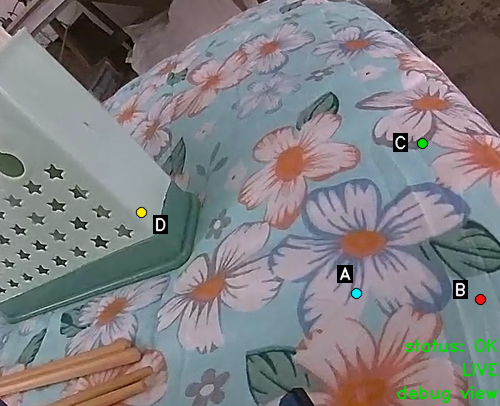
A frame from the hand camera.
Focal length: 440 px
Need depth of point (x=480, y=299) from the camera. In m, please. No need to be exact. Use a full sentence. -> From the lens, point (x=480, y=299) is about 0.12 meters away.
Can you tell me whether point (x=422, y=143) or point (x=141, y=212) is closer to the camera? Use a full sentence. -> Between point (x=422, y=143) and point (x=141, y=212), the one closer to the camera is point (x=422, y=143).
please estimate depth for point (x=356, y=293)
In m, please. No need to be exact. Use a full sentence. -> The distance from the camera to point (x=356, y=293) is 0.15 meters.
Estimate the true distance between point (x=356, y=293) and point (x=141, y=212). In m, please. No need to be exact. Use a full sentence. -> The distance separating point (x=356, y=293) and point (x=141, y=212) is roughly 0.12 meters.
